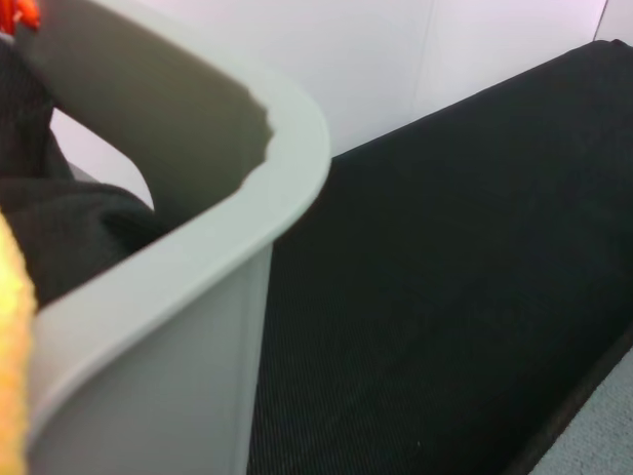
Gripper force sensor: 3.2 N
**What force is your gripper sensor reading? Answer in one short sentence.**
The gripper force sensor reads 3.2 N.

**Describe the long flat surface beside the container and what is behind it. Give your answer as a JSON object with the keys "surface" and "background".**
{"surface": "black, fabric-like", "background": "white wall or panel"}

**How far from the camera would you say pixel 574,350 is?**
About 35.0 cm.

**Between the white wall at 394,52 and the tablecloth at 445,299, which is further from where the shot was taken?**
The more distant is the white wall.

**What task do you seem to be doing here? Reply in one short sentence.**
I seem to be putting cloth items into a bin or taking them out of it.

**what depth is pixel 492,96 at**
Roughly 62.7 cm from the viewpoint.

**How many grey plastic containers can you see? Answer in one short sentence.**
There is one grey plastic container in view.

